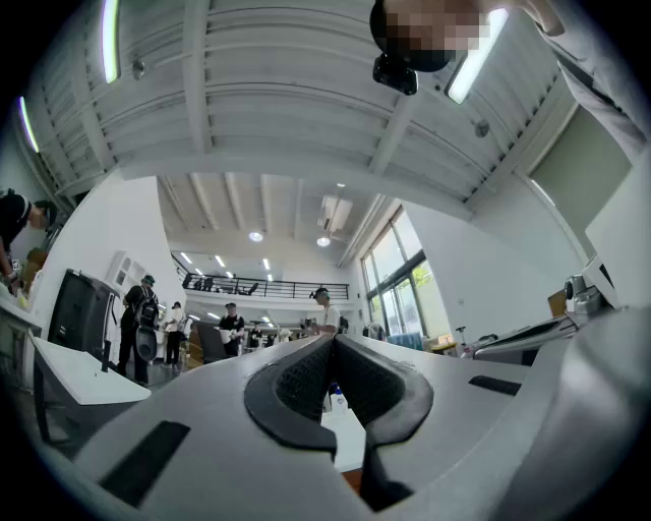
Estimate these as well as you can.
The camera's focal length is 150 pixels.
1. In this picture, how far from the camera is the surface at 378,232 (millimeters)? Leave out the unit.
5371
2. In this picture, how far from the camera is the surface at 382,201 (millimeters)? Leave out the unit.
4499
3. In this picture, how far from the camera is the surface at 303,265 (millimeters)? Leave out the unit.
6957
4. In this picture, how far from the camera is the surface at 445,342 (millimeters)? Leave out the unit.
2453
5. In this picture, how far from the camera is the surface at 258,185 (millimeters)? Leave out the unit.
4986
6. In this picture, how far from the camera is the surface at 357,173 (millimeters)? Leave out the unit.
1464
